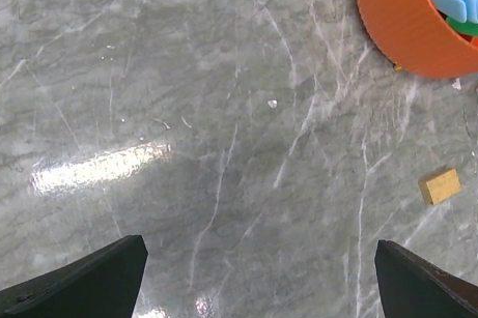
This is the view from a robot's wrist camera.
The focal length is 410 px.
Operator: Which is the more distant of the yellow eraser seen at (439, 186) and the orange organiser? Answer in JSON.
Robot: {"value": "yellow eraser"}
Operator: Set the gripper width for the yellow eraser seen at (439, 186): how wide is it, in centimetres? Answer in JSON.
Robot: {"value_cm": 2.3}
